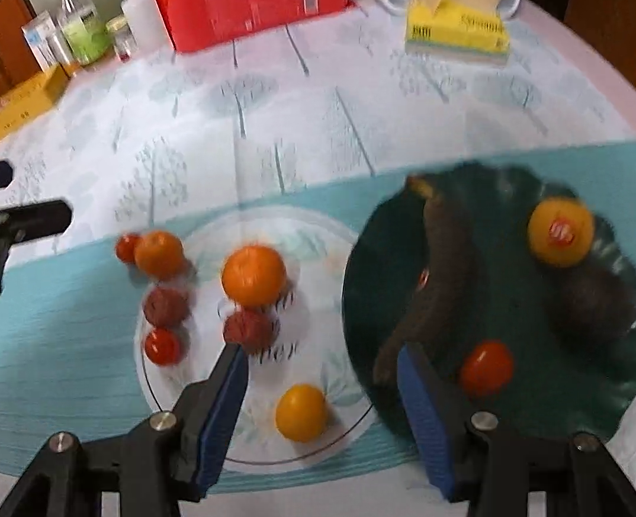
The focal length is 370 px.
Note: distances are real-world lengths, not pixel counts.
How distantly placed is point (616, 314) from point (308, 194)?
0.252m

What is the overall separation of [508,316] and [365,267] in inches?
4.21

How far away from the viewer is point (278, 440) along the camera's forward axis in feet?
0.690

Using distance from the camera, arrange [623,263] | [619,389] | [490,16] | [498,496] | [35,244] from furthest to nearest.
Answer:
[490,16], [35,244], [623,263], [619,389], [498,496]

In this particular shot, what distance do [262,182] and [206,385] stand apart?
24.6cm

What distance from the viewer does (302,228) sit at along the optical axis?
0.286 meters

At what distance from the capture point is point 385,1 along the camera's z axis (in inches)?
17.47

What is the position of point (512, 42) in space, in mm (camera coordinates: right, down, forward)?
(289, -321, 412)

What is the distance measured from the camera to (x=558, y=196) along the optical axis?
24.6cm

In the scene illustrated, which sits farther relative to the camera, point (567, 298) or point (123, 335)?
point (123, 335)

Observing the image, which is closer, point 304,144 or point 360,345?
point 360,345

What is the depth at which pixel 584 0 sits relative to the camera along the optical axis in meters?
1.176

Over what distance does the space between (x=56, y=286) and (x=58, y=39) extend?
1.629ft

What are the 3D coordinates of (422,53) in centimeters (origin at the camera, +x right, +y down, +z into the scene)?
(13.4, -26.3, 39.8)

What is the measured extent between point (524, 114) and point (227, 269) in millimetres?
347

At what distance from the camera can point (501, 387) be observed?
0.202 metres

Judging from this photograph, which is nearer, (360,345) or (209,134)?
(360,345)

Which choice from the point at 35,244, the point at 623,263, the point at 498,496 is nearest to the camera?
the point at 498,496

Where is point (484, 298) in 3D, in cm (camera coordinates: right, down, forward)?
(11.6, 2.8, 23.3)

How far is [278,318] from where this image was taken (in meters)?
0.251

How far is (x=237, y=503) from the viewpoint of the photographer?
0.625ft

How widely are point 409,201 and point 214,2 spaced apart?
0.393 m

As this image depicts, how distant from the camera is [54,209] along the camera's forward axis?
143 millimetres
